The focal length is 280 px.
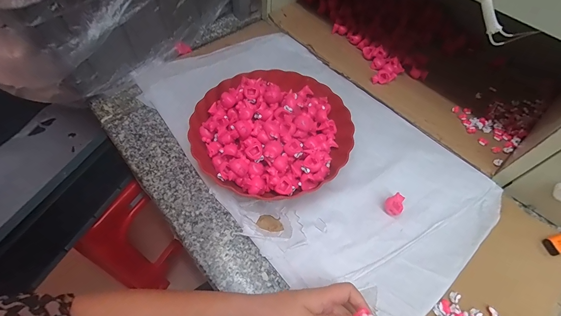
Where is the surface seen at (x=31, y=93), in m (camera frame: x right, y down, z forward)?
(-0.476, -0.123, 0.538)

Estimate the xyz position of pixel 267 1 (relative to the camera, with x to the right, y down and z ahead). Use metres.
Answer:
(-0.028, -0.343, 0.619)

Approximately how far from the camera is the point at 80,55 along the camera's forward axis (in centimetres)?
43.3

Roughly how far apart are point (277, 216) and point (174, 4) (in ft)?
1.42

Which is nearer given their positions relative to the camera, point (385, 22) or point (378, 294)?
point (378, 294)

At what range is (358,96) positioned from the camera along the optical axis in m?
0.52

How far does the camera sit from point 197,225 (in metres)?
0.39

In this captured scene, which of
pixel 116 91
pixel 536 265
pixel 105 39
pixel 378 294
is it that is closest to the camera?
pixel 378 294

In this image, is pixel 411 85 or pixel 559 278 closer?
pixel 559 278

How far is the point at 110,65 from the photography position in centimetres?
48.8

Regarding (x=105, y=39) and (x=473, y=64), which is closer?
(x=105, y=39)

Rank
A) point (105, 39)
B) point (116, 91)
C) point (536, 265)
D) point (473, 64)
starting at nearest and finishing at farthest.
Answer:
point (536, 265), point (105, 39), point (116, 91), point (473, 64)

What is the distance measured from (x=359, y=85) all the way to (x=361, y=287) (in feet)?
1.18

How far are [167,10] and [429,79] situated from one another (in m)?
0.52

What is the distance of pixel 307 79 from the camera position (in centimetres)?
49.1

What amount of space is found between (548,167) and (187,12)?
0.65 meters

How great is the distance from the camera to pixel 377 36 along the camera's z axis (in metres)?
0.59

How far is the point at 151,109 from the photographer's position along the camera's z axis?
499 mm

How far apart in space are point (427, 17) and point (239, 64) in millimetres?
432

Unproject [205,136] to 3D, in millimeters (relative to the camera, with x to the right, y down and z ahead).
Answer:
(-115, -33, 433)

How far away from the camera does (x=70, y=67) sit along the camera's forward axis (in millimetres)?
437

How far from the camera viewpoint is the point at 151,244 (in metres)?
0.91

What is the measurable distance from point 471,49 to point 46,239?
0.93 metres
